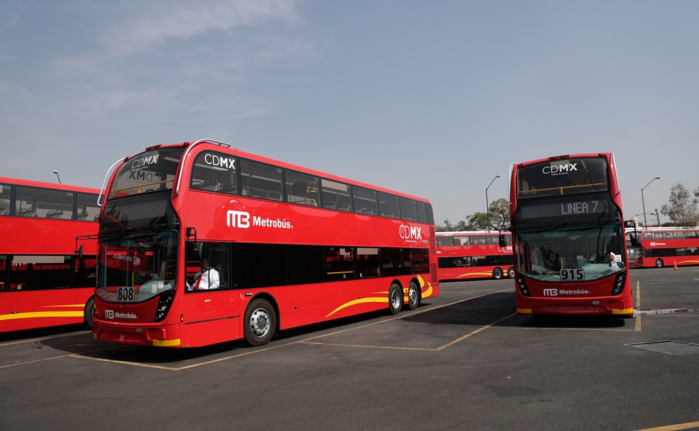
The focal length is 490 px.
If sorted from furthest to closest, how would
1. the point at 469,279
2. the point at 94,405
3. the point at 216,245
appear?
the point at 469,279 > the point at 216,245 > the point at 94,405

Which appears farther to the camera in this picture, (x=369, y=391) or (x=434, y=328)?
(x=434, y=328)

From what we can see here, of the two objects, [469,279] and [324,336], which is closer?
[324,336]

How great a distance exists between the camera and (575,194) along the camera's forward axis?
11.7 m

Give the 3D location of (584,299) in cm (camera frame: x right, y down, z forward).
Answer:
(535, 190, 1105)

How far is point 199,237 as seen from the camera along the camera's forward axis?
938 centimetres

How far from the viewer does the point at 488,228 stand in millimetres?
39188

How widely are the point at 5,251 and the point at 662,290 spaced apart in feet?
77.9

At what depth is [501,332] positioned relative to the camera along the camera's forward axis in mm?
11117

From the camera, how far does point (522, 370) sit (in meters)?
7.22

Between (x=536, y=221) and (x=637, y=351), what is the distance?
14.0ft

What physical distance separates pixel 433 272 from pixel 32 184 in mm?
13751

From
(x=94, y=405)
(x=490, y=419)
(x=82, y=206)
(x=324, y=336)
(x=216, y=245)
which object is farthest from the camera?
(x=82, y=206)

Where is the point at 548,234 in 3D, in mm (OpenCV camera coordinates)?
(4786, 469, 11695)

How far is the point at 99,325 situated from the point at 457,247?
31065 millimetres

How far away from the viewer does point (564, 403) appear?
17.9 ft

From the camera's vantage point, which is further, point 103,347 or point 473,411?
point 103,347

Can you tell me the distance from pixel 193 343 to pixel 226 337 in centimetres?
86

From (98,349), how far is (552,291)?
34.5 feet

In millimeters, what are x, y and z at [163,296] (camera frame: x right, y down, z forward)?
(-3398, 1480, 8883)

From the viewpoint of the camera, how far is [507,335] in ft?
35.1

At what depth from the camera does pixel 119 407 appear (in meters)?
6.03

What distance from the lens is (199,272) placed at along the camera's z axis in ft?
30.7
